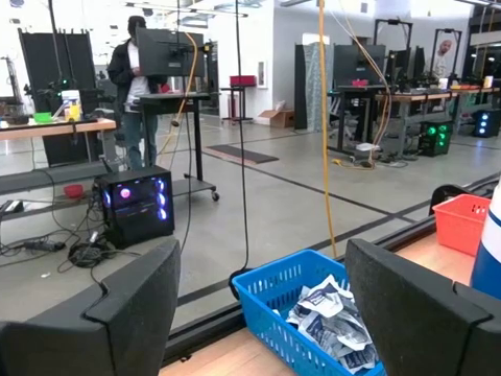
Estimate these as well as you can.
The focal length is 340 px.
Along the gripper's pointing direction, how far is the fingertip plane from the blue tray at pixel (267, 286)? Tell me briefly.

Approximately 201 mm.

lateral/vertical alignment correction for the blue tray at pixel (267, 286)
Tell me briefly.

About 28 mm to the right and 159 mm down.

